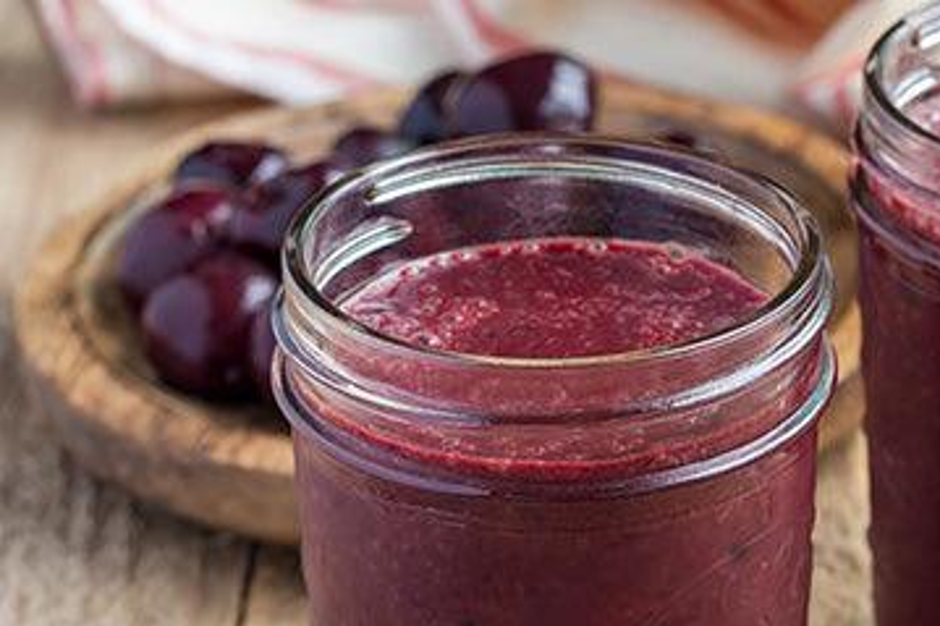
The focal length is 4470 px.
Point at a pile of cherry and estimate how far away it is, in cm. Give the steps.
Position in the image: (257, 200)
Edges: (137, 315), (556, 53)
Apparent span = √((556 − 137)² + (315 − 53)²) = 494 px
Actual span ≈ 7.7 cm
Distance from the camera = focal length × actual span / apparent span = 4470 × 7.7 / 494 = 69.7 cm
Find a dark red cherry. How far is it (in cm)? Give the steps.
Position in the image: (524, 95)
Edges: (451, 106), (593, 87)
Apparent span = √((593 − 451)² + (106 − 87)²) = 143 px
Actual span ≈ 2.3 cm
Distance from the camera = focal length × actual span / apparent span = 4470 × 2.3 / 143 = 71.9 cm
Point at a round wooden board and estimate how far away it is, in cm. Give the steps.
Position in the image: (257, 441)
Edges: (30, 386), (847, 166)
Apparent span = √((847 − 30)² + (386 − 166)²) = 846 px
Actual span ≈ 13.1 cm
Distance from the camera = focal length × actual span / apparent span = 4470 × 13.1 / 846 = 69.2 cm
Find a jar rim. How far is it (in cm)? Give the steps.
Position in the image: (556, 150)
Edges: (284, 244), (818, 234)
Apparent span = √((818 − 284)² + (244 − 234)²) = 534 px
Actual span ≈ 6.8 cm
Distance from the camera = focal length × actual span / apparent span = 4470 × 6.8 / 534 = 56.9 cm
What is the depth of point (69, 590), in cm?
67.2
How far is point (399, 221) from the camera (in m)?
0.57
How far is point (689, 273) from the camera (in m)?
0.56
